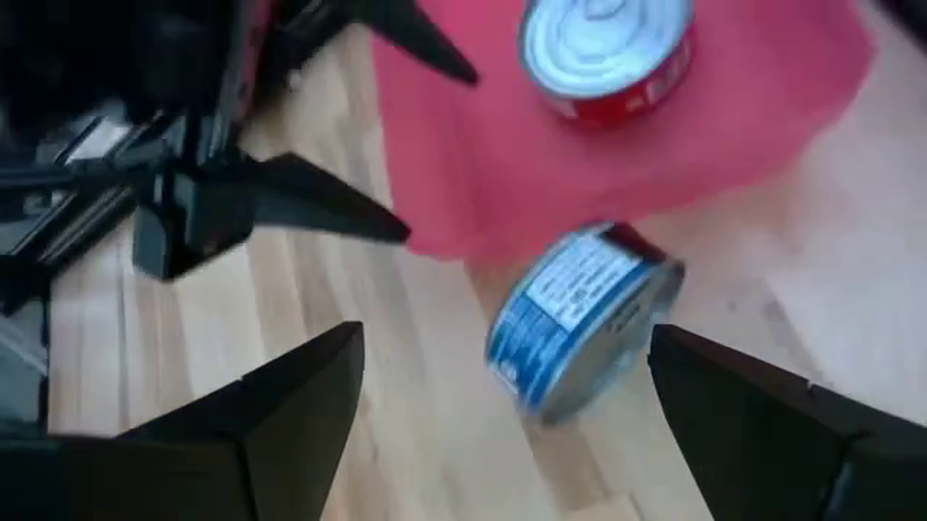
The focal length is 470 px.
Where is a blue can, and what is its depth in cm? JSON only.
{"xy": [580, 319], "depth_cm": 15.2}
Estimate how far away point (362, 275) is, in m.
0.310
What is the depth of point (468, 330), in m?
0.263
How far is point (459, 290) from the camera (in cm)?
27.1
